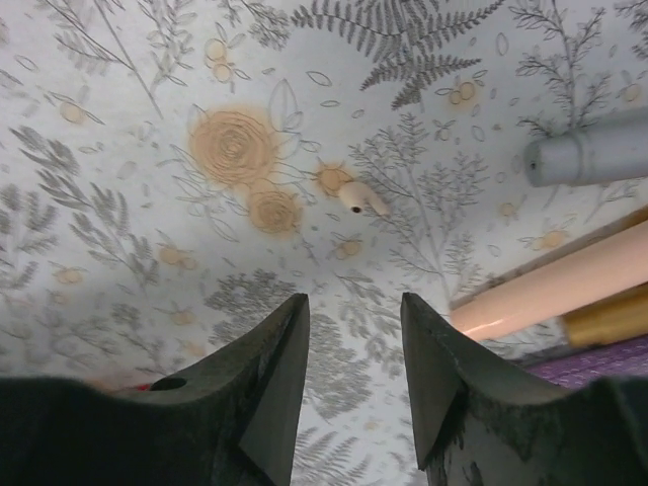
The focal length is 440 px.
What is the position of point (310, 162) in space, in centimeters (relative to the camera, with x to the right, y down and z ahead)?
(-0.7, -4.3, 23.9)

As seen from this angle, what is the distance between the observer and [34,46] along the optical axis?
8.08 inches

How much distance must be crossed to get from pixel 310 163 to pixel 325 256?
6.1 cm

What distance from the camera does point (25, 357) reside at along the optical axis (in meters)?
0.299

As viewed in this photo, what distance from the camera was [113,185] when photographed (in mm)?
241

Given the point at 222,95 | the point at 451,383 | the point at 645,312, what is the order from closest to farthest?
1. the point at 451,383
2. the point at 222,95
3. the point at 645,312

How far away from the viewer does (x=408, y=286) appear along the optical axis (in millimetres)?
285

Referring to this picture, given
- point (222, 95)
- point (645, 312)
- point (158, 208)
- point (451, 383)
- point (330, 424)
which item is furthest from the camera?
point (330, 424)

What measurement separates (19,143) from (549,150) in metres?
0.267

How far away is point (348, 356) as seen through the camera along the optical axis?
0.315 m

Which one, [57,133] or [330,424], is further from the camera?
[330,424]

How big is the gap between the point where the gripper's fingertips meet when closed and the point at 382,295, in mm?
143

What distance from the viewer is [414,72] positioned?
0.710 feet

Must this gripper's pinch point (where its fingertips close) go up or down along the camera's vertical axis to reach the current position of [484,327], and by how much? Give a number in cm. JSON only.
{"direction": "down", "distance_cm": 3.4}

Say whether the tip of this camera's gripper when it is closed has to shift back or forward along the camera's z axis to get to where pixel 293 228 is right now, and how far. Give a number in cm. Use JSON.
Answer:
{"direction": "forward", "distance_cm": 11.0}

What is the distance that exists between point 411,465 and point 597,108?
326mm

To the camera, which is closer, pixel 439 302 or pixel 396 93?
pixel 396 93

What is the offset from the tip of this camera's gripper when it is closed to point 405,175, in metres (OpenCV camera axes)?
(0.036, -0.058, 0.096)

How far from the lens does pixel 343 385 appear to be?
329mm

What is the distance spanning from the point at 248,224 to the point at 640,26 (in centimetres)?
23.0

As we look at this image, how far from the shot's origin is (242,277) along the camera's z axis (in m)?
0.275

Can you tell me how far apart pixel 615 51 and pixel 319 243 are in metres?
0.189

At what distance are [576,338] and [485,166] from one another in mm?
144

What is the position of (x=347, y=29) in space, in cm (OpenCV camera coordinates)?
(1.1, -10.0, 20.6)

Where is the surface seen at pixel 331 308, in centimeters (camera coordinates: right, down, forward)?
(0.6, 4.3, 29.1)

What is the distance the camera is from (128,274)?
0.270 metres

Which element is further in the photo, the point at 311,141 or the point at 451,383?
the point at 311,141
